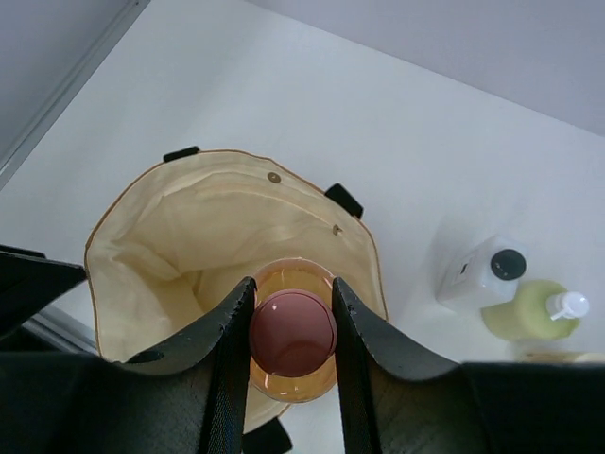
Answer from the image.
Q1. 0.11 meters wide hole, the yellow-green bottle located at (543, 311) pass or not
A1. Yes

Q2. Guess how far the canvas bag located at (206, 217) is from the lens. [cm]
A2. 45.2 centimeters

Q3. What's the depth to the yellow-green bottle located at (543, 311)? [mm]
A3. 451 millimeters

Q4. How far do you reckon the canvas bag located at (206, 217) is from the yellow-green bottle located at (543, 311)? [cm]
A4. 42.9 centimeters

